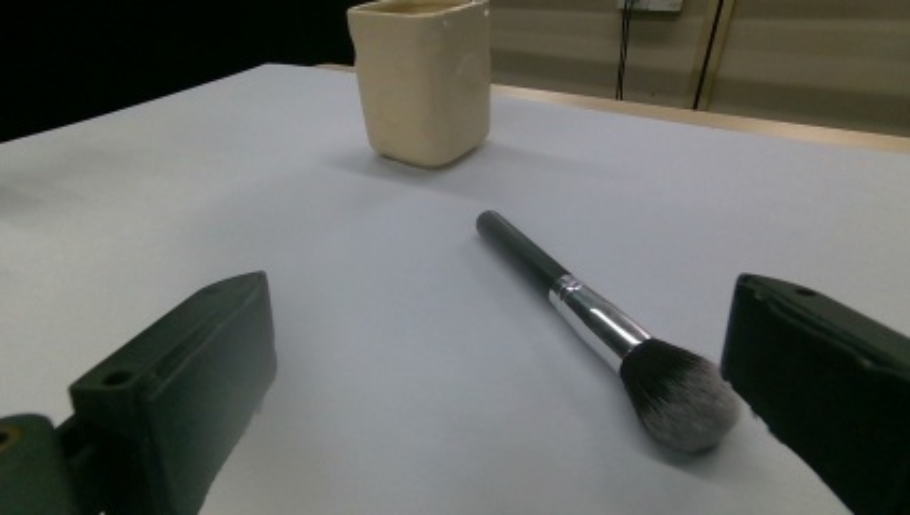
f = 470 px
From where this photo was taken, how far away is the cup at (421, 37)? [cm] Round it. That's 30 cm.
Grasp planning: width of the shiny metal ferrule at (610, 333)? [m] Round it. I'd put it at 0.02 m.
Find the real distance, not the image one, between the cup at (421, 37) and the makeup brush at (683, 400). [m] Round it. Best guess: 0.25 m.
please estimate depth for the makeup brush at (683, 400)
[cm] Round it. It's about 15 cm away.
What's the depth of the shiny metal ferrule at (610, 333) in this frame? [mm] Around 188 mm.
